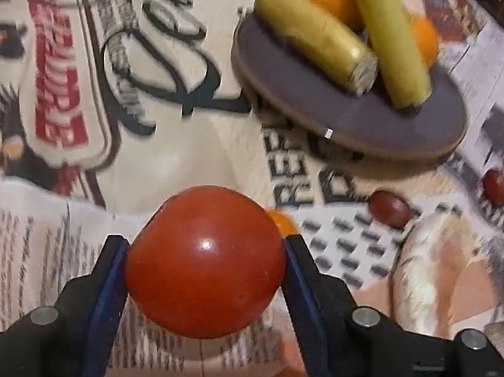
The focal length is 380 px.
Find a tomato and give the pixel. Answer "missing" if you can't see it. (204, 262)
